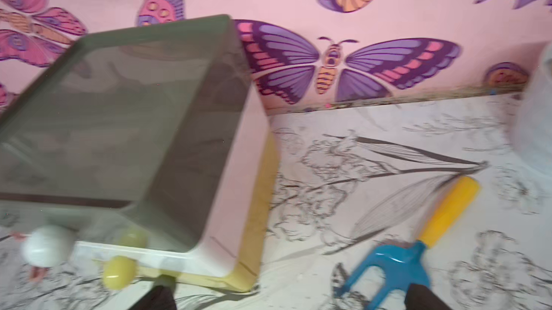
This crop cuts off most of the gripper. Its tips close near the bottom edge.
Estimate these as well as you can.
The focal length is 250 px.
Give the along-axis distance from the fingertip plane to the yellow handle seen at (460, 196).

19 centimeters

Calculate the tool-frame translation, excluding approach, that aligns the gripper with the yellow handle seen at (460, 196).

20 centimeters right and 8 centimeters down

